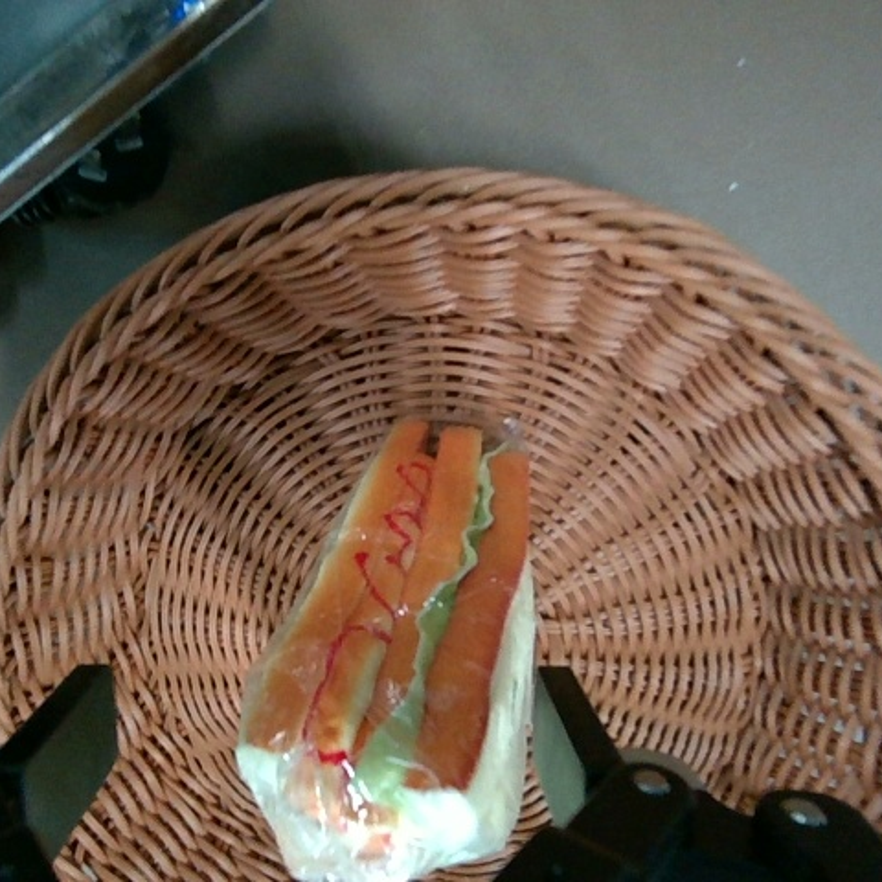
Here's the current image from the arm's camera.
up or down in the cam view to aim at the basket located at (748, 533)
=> up
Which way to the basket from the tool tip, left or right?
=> right
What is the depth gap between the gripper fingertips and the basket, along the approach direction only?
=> 6.7 cm
